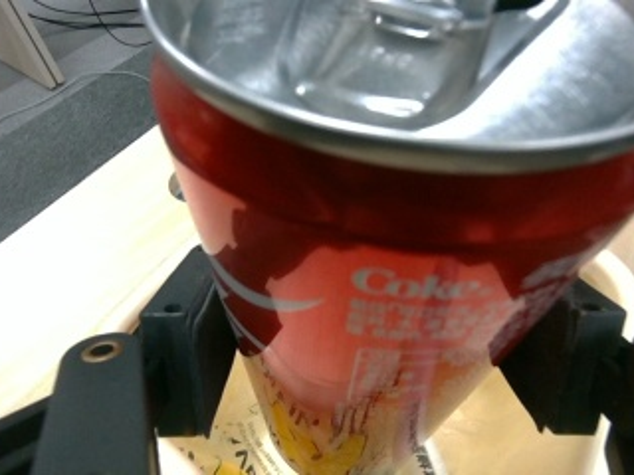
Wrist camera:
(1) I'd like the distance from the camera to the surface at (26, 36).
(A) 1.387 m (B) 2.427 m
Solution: (A) 1.387 m
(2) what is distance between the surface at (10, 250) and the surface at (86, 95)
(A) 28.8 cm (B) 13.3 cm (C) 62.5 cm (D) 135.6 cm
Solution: (D) 135.6 cm
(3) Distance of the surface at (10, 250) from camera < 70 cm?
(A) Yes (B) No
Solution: (A) Yes
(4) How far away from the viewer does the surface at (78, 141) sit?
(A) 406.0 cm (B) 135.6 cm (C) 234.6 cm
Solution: (B) 135.6 cm
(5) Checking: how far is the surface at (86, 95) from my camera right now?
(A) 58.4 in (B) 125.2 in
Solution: (A) 58.4 in
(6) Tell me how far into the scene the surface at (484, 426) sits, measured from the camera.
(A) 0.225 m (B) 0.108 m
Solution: (A) 0.225 m
